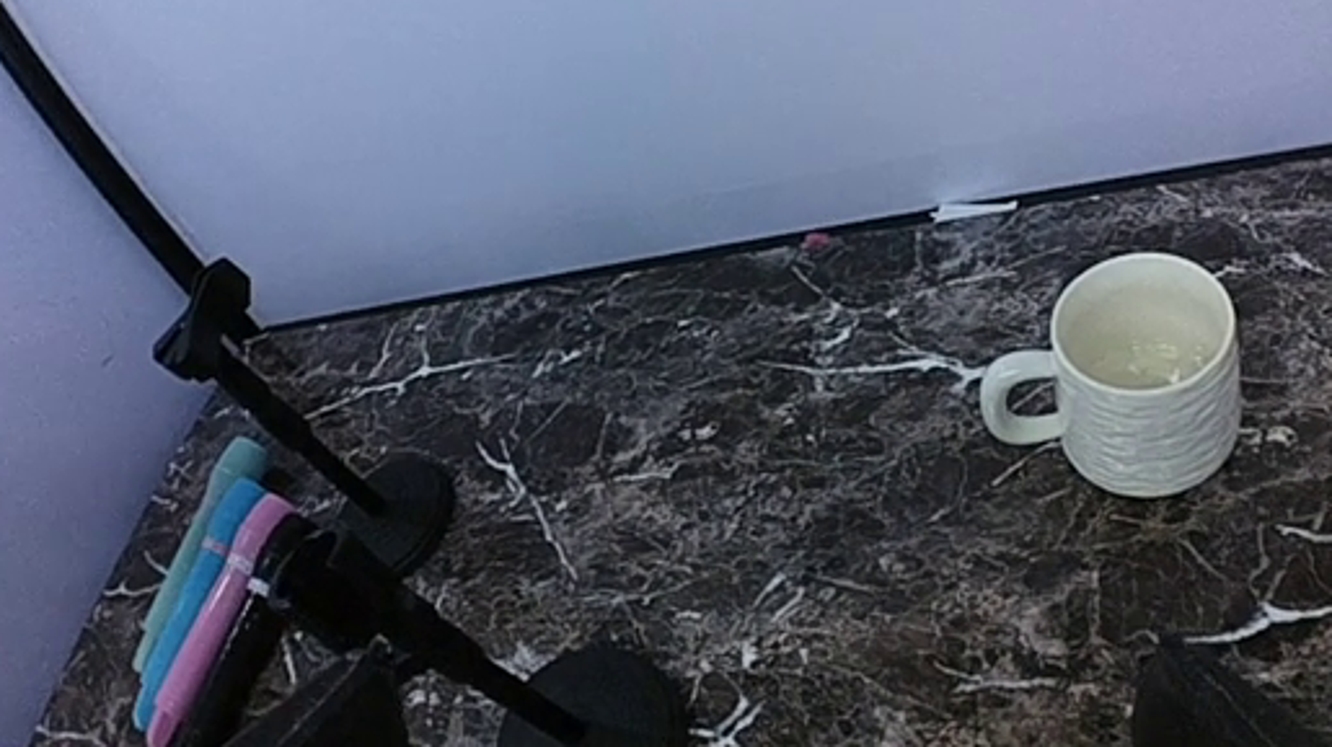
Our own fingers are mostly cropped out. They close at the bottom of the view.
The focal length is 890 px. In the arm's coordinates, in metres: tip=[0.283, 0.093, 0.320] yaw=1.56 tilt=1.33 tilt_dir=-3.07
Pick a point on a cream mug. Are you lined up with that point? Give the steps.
Cream mug: at (1141, 363)
Where the gripper would land, going straight down: below the picture
Error right in the picture ~ 0.108 m
Error up in the picture ~ 0.265 m
Picture right, in the arm's axes = (cos(yaw), sin(yaw)) = (cos(1.56), sin(1.56)) = (0.011, 1.000)
Picture up, in the arm's axes = (-sin(yaw), cos(yaw)) = (-1.000, 0.011)
Move = error right * picture right + error up * picture up = 0.108 * (0.011, 1.000) + 0.265 * (-1.000, 0.011) = (-0.264, 0.111) m
Goal = tip + move = (0.283, 0.093) + (-0.264, 0.111) = (0.019, 0.204) m
Length of the move = sqrt((-0.264)**2 + 0.111**2) = 0.286 m
Lined up (within 0.02 m)? 0.286 >= 0.02, so no
